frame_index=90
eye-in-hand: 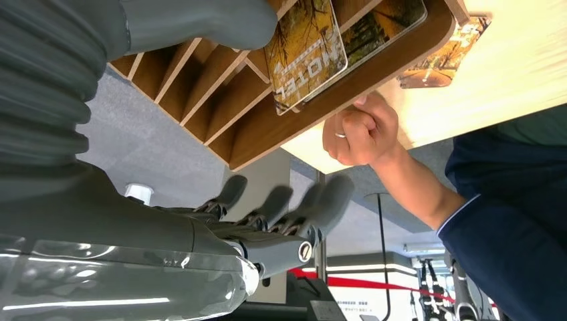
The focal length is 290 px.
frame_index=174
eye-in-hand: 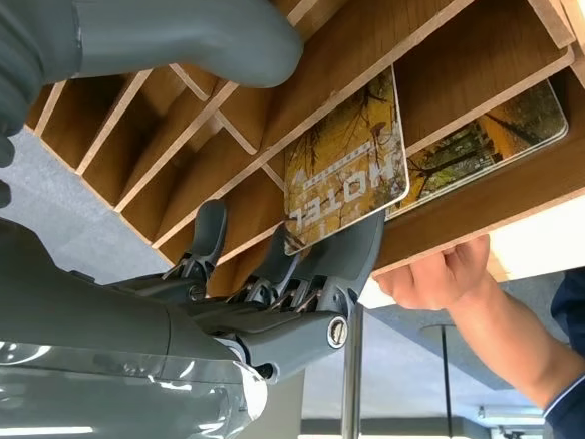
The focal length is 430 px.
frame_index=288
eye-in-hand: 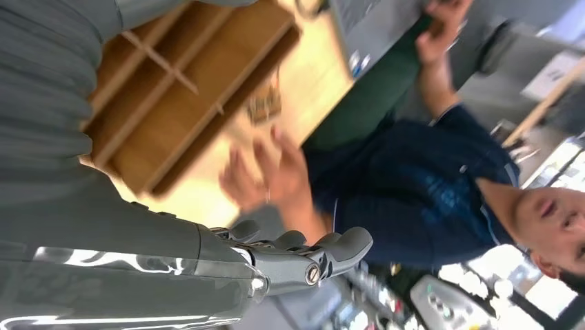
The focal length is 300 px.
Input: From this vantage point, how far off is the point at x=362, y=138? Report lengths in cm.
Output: About 79.0 cm.
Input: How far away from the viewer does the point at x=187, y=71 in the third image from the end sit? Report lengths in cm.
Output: About 24.9 cm.
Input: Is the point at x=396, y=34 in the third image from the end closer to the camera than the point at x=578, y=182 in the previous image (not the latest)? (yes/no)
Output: No.
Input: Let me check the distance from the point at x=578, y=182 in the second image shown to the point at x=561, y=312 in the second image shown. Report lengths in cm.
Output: About 67.7 cm.
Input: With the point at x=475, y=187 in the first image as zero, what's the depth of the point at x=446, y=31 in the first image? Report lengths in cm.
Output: About -50.6 cm.
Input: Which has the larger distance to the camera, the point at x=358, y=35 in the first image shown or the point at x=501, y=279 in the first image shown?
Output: The point at x=501, y=279 in the first image shown.
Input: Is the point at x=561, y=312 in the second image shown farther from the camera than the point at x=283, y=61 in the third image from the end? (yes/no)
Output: Yes.
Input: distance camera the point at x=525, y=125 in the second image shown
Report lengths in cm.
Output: About 14.0 cm.
